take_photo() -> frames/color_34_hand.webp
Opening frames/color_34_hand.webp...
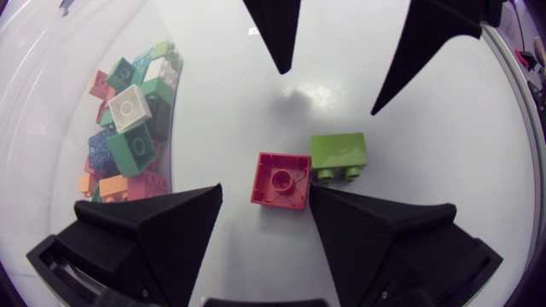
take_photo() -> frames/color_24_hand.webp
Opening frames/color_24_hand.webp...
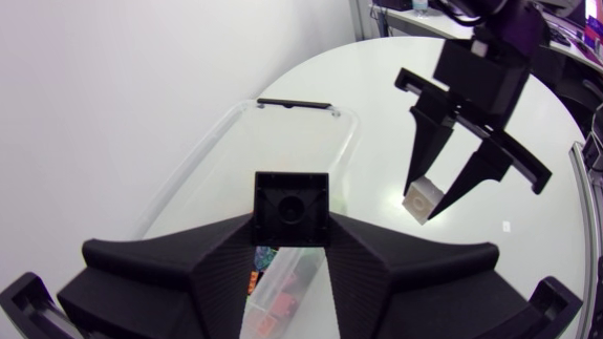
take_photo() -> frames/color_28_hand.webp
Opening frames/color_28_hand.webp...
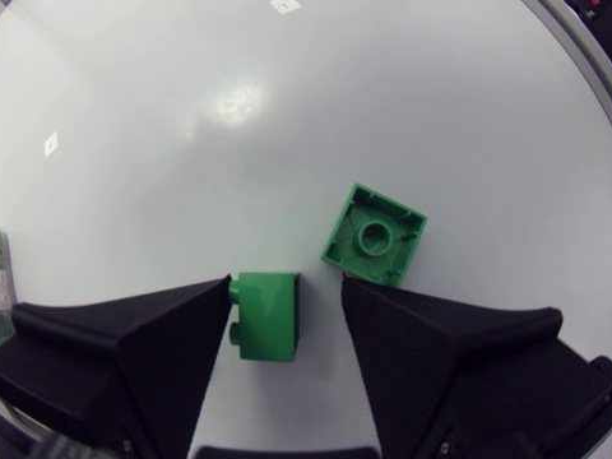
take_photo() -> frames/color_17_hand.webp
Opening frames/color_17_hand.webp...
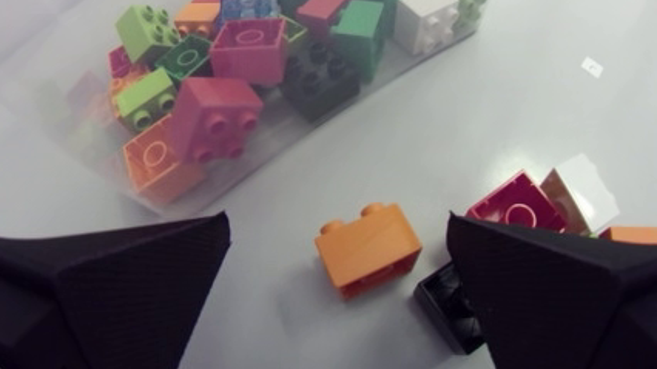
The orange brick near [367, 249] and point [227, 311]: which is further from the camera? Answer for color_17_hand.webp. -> It would be point [227, 311].
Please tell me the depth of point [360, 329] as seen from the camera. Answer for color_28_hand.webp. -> I'd estimate 9.1 centimetres.
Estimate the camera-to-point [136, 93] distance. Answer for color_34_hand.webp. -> It's roughly 13.1 centimetres from the lens.
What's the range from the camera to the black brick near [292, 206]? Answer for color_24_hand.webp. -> The black brick near [292, 206] sits about 10.2 centimetres away.
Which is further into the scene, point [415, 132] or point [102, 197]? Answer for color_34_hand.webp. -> Point [415, 132] is further.
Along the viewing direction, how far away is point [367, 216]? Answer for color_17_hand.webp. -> The depth is 11.9 centimetres.
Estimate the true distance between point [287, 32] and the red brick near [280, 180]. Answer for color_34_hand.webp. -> 10.1 centimetres
